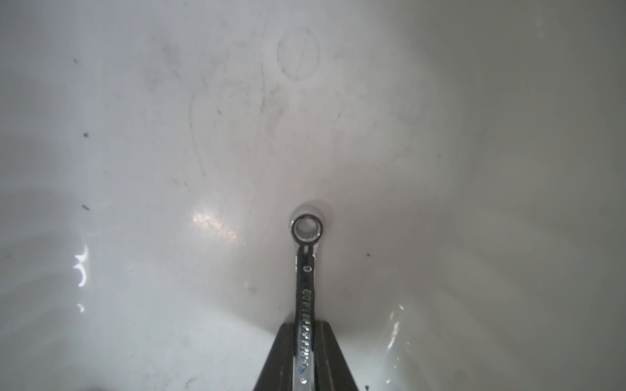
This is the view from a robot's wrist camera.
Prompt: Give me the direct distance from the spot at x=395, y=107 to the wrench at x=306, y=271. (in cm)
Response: 6.1 cm

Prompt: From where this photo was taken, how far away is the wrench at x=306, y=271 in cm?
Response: 8.4 cm

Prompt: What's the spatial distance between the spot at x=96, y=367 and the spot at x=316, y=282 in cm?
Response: 10.4 cm

